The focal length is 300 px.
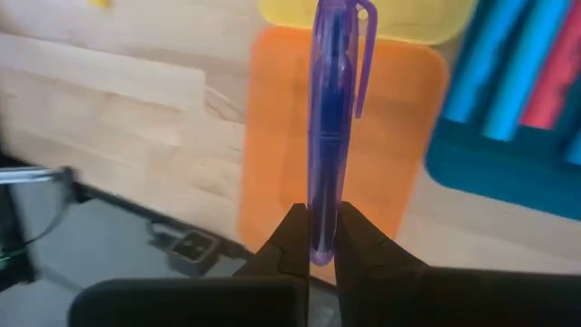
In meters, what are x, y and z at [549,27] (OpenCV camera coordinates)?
(0.159, -0.084, 0.178)

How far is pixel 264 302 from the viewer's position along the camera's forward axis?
3.5 cm

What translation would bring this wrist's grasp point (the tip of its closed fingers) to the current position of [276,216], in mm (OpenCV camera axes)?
(-23, 37, 213)

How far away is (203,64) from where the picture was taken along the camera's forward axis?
29.7 cm

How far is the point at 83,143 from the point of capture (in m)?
0.413

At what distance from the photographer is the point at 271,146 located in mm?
297

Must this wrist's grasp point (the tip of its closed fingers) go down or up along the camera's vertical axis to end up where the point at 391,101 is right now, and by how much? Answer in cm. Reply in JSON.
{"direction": "up", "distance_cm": 7.1}

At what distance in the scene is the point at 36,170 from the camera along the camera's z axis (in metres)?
0.466

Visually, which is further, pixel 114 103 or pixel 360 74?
pixel 114 103

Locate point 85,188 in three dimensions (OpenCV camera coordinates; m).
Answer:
(-0.308, 0.034, 0.444)

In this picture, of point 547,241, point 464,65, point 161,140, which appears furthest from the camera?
point 161,140

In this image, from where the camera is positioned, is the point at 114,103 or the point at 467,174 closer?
the point at 467,174

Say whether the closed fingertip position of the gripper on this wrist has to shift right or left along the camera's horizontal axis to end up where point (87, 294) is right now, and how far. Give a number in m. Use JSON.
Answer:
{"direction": "left", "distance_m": 0.034}

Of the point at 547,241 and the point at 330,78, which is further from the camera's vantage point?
the point at 547,241

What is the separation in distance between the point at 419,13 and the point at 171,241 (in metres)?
0.353

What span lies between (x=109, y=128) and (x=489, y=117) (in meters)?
0.415

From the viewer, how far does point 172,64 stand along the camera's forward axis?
31.2cm

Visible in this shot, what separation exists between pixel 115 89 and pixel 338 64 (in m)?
0.367

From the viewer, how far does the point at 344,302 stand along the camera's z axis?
0.077 meters

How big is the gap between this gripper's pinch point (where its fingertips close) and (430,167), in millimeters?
174

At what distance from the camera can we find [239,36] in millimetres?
273

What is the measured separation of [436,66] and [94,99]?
392 mm

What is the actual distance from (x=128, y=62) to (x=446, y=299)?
0.384 metres

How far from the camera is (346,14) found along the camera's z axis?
0.221 feet

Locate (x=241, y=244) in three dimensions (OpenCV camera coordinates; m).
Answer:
(-0.056, 0.095, 0.356)

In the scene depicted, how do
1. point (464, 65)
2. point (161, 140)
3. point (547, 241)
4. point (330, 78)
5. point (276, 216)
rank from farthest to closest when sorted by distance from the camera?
point (161, 140) > point (276, 216) > point (547, 241) > point (464, 65) > point (330, 78)

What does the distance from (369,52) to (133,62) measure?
26.1 centimetres
